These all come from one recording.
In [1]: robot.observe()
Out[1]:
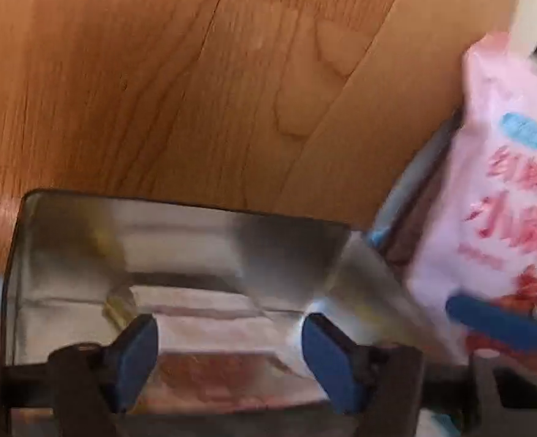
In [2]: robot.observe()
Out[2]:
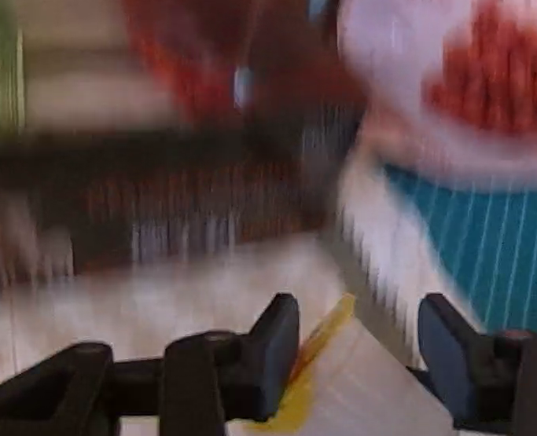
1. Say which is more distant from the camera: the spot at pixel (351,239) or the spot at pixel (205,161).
I think the spot at pixel (351,239).
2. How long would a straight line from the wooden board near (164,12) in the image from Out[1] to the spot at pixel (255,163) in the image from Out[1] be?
It's about 0.115 m.
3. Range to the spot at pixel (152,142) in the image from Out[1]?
Somewhere near 0.257 m.
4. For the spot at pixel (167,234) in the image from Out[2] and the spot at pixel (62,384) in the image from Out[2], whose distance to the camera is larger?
It's the spot at pixel (167,234) in the image from Out[2].
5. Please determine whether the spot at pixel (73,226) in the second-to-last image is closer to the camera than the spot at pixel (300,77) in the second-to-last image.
Yep.
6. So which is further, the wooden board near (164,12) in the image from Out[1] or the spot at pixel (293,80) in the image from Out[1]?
That's the spot at pixel (293,80) in the image from Out[1].
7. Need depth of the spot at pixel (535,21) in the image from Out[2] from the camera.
Its depth is about 0.270 m.
